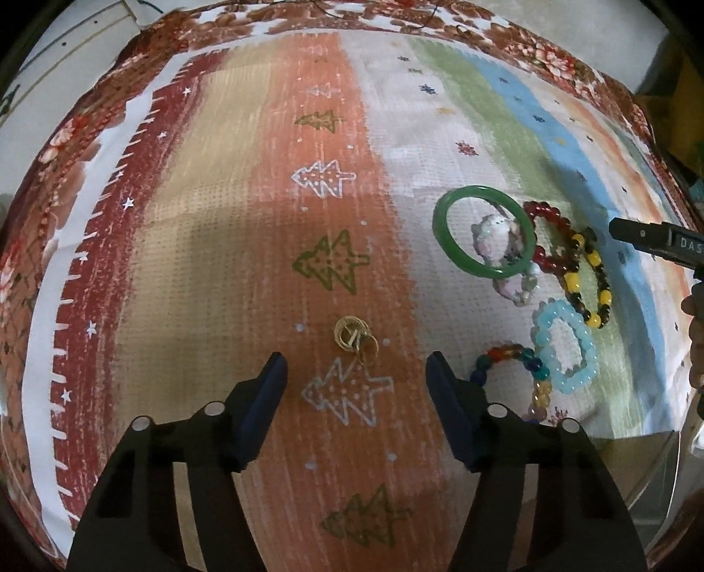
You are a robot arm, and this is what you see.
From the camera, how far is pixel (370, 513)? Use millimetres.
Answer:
Somewhere near 97 mm.
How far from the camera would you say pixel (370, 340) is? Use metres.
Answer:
The camera is 0.136 m from pixel (370, 340).
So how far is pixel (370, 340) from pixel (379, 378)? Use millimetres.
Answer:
Approximately 20 mm.
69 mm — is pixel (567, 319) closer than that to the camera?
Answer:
Nope
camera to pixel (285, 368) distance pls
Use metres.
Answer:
0.110 m, roughly.
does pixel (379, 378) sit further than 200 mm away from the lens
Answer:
Nope
